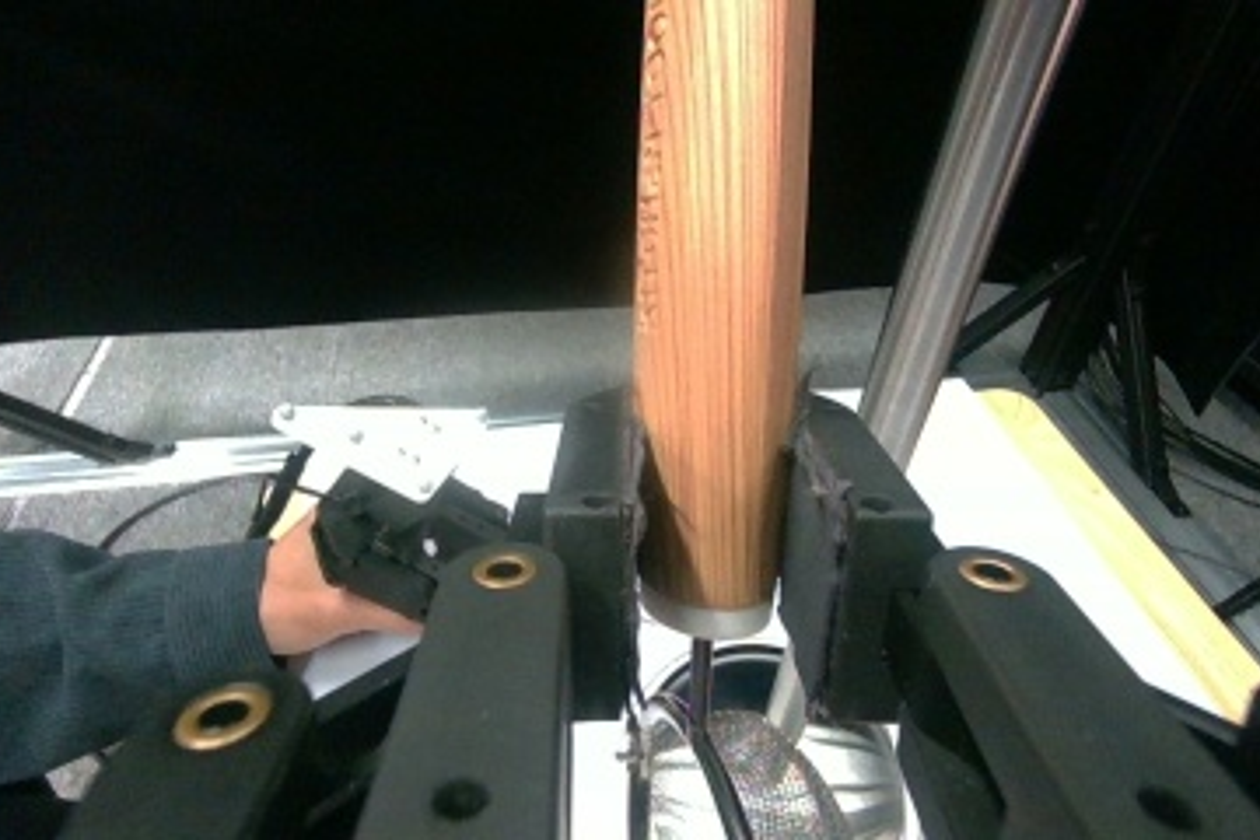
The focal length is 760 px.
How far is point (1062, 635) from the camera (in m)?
0.063
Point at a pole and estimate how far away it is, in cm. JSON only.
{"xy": [957, 225], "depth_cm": 16.1}
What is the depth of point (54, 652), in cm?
36.1
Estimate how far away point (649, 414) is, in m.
0.100
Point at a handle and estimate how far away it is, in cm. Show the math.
Pixel: (726, 299)
Edge pixels: (636, 316), (801, 321)
Apparent span = √((801 - 636)² + (321 - 316)²) = 165 px
Actual span ≈ 2.1 cm
Depth = focal length · actual span / apparent span = 760 · 2.1 / 165 = 9.7 cm
